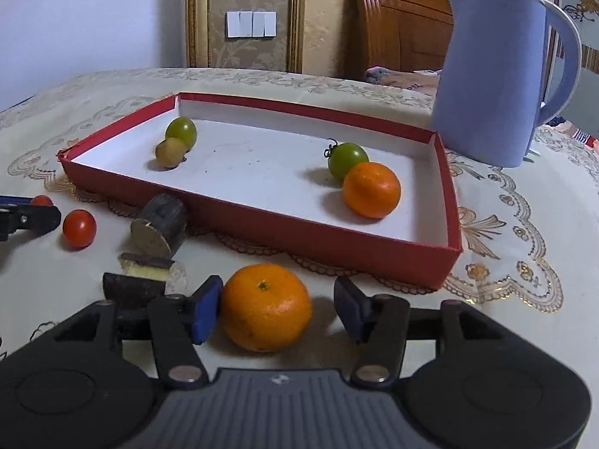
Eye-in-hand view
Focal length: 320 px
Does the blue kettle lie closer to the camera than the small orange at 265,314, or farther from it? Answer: Farther
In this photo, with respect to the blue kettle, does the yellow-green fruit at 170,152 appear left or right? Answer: Left
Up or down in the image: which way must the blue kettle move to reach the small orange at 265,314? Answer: Down
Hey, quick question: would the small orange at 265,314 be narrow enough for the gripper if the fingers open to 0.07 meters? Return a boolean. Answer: True
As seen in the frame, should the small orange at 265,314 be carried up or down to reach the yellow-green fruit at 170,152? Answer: Up
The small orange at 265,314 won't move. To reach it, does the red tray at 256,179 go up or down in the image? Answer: Down
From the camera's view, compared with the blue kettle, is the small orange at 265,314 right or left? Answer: Left
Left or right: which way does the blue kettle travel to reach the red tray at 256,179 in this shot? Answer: Left
